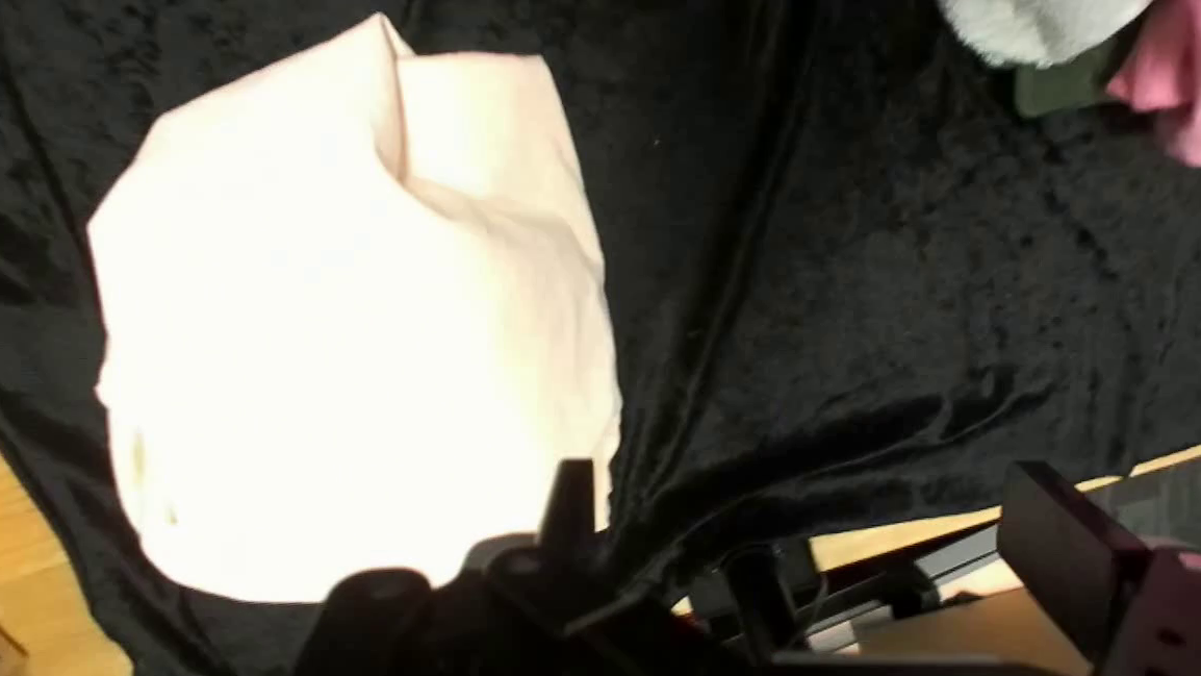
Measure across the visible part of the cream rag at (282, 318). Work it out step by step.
Physical size ≈ 20.8 cm
Edges: (106, 345), (602, 270)
Size in the image = √((602 - 106)² + (345 - 270)²) = 502 px
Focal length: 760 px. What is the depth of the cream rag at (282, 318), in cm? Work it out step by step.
Distance from the camera = focal length · physical size / size in the image = 760 · 20.8 / 502 = 31.5 cm
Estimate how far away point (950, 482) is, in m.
0.43
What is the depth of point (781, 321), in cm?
38.6
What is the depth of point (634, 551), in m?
0.43
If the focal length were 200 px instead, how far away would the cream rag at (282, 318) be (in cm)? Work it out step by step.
Distance from the camera = focal length · physical size / size in the image = 200 · 20.8 / 502 = 8.3 cm
